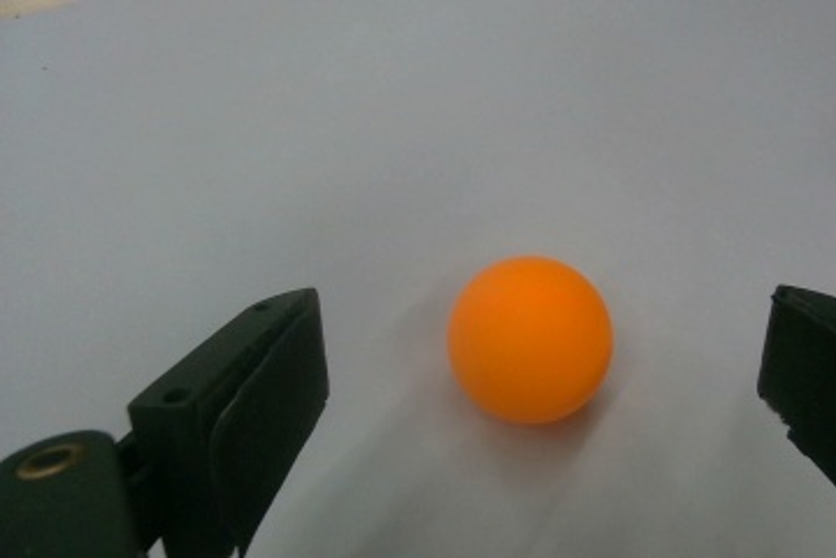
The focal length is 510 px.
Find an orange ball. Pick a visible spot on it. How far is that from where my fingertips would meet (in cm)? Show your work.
Where the fingertips would meet: pixel (535, 312), depth: about 11.4 cm
Orange ball: pixel (528, 326), depth: about 10.8 cm
Ahead = object depth - fingertip depth = 10.8 - 11.4 = -0.6 cm
Right of the fingertips: about -0.2 cm
Down from the fingertips: about 0.3 cm
Distance = sqrt(ahead^2 + right^2 + down^2) = sqrt((-0.6)^2 + (-0.2)^2 + 0.3^2) = 0.7 cm
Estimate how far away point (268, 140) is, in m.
0.188
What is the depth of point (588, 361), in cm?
11.0
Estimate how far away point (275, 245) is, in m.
0.160
